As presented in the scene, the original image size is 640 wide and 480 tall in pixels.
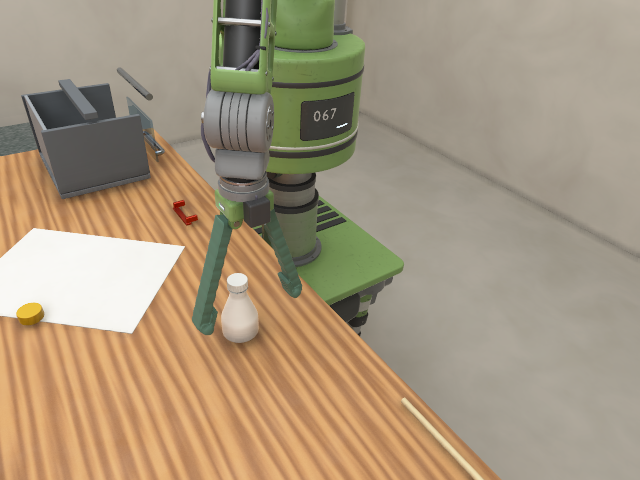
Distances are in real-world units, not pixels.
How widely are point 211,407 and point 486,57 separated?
2650mm

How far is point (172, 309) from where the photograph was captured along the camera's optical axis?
89.5 cm

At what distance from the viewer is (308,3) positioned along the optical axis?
3.258ft

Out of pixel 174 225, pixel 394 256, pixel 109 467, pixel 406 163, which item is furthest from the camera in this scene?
pixel 406 163

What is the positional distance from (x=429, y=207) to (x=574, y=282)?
82.4cm

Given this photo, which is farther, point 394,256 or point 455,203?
point 455,203

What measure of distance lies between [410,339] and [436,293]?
1.036ft

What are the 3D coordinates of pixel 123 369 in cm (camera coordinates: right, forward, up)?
(-31.8, 78.0, -20.9)

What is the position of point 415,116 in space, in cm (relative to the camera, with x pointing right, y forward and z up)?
(66.4, 335.0, 85.8)

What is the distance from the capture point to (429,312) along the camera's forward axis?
2.004 metres

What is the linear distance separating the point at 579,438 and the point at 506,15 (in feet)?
6.928

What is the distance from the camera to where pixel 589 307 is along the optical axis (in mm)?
2078

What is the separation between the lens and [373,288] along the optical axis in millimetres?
1456

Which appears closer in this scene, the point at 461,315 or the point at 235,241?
the point at 235,241

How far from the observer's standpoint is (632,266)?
2.334 meters

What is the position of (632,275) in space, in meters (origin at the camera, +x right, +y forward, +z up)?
(1.476, 2.277, -0.168)

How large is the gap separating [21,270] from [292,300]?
1.784 feet

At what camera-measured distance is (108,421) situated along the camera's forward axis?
0.703m

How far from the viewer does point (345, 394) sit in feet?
2.498

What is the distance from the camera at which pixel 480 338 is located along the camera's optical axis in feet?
6.229

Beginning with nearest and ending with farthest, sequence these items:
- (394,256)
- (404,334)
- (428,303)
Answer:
(394,256) → (404,334) → (428,303)

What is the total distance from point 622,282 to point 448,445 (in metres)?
1.966

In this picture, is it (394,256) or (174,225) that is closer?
(174,225)
